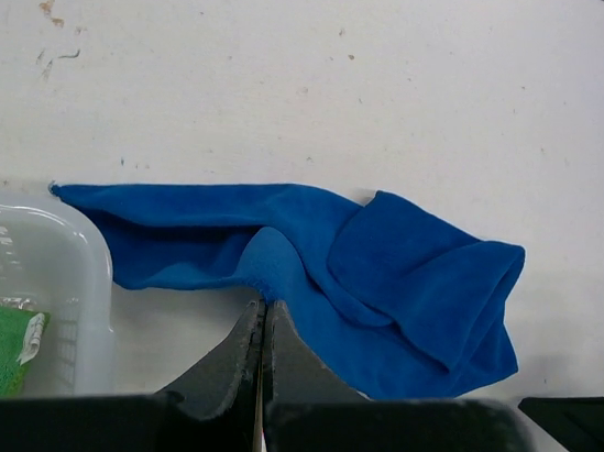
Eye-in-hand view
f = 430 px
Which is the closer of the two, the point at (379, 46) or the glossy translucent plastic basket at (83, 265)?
glossy translucent plastic basket at (83, 265)
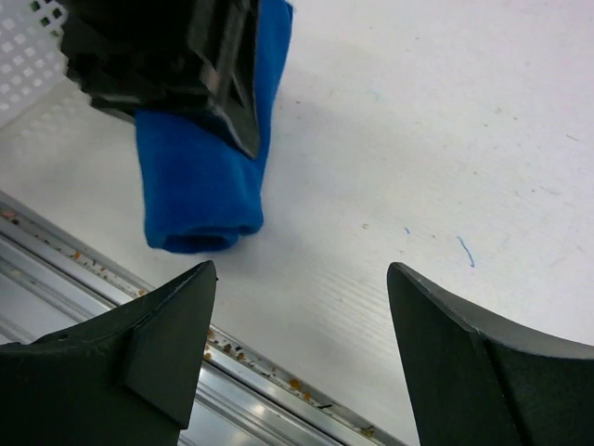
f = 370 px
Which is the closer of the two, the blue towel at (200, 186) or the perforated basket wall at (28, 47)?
blue towel
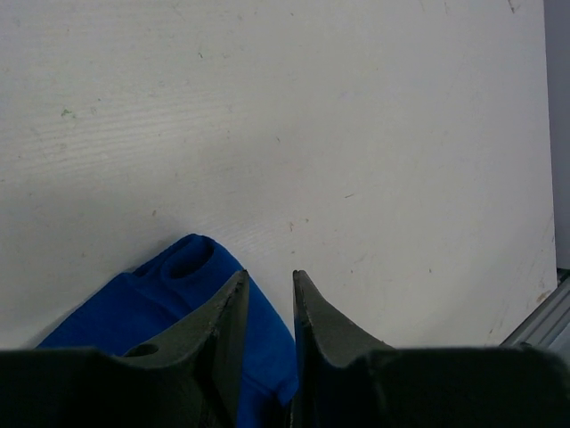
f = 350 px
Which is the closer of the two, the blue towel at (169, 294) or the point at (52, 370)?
point at (52, 370)
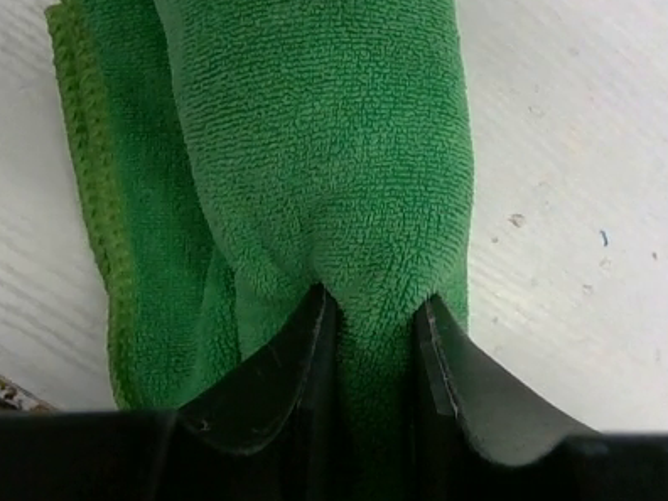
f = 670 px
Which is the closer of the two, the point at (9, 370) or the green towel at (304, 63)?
green towel at (304, 63)
